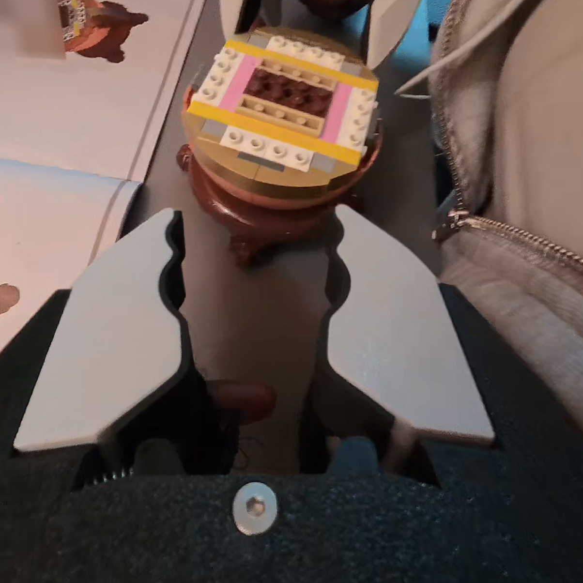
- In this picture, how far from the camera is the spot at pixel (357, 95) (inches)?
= 6
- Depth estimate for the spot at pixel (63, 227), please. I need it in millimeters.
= 163
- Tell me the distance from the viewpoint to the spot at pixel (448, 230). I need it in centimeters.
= 19
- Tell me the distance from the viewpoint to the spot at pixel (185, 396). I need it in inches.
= 3
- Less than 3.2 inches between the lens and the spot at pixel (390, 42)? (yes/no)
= no
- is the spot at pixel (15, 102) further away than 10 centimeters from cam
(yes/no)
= yes
